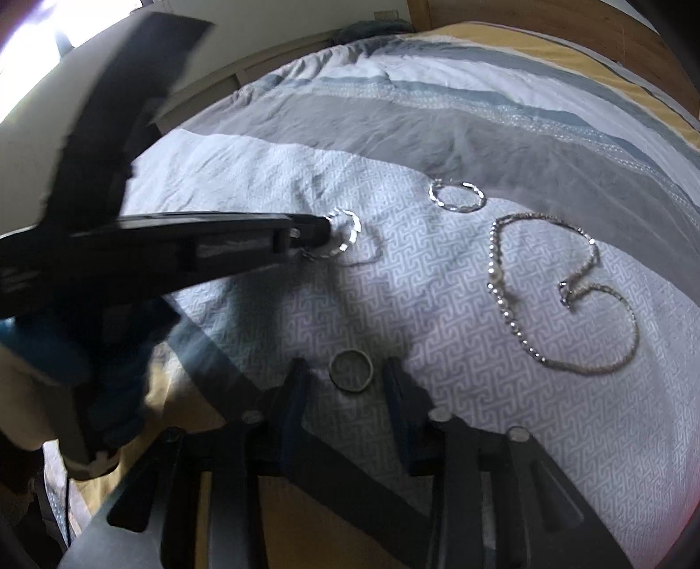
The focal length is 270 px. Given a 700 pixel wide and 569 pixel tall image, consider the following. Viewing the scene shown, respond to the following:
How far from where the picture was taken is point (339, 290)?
0.138 meters

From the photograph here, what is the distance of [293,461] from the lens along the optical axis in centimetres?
9.6

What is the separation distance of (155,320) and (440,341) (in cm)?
12.2

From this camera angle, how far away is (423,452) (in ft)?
0.218

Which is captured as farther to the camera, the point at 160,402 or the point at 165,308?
the point at 160,402

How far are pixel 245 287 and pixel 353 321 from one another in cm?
7.1

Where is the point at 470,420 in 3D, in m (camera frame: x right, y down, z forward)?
(0.048, 0.053, 0.090)

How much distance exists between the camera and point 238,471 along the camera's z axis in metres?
0.053

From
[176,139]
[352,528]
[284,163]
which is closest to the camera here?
[352,528]

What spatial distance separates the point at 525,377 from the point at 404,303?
0.067 metres

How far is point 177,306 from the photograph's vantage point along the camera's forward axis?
155 mm

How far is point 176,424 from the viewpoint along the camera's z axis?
0.110 m

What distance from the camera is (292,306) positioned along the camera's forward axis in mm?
139

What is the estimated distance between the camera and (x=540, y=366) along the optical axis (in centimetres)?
9.3

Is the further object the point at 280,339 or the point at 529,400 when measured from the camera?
the point at 280,339

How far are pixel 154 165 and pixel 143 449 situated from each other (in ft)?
1.388

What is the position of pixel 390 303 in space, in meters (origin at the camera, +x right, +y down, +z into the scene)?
(0.019, 0.009, 0.128)

